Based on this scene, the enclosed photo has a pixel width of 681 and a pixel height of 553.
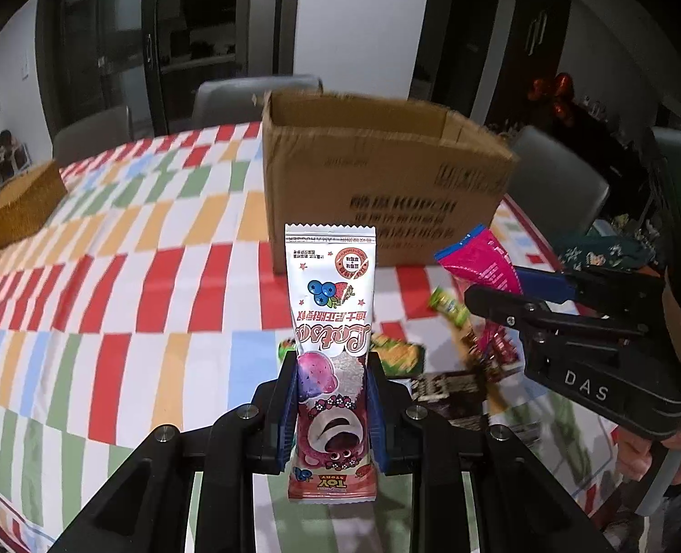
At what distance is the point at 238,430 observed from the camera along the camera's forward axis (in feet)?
0.209

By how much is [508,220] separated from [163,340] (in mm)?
523

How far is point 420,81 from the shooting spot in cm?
272.6

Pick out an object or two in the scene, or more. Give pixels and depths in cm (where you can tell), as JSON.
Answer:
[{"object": "open cardboard box", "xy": [380, 171], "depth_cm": 20.6}, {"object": "checked tablecloth", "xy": [130, 253], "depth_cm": 28.0}, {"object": "woven brown box", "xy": [21, 203]}]

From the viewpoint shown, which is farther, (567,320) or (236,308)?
(236,308)

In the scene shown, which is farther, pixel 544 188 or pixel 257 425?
pixel 544 188

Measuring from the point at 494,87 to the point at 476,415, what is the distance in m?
2.717

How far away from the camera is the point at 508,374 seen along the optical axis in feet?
0.739

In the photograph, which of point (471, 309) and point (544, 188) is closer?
point (471, 309)

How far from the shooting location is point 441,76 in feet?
8.512

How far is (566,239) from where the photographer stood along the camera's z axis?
55.7 cm

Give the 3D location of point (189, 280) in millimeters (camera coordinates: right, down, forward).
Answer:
(-158, 3, 264)

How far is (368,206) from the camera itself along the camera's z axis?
0.231 meters

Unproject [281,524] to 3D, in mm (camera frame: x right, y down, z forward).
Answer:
(-40, 171, 134)

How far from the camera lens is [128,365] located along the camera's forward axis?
0.630 feet

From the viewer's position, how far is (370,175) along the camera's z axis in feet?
0.679

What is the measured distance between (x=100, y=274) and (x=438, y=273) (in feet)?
1.360

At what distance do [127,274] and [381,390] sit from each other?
315 millimetres
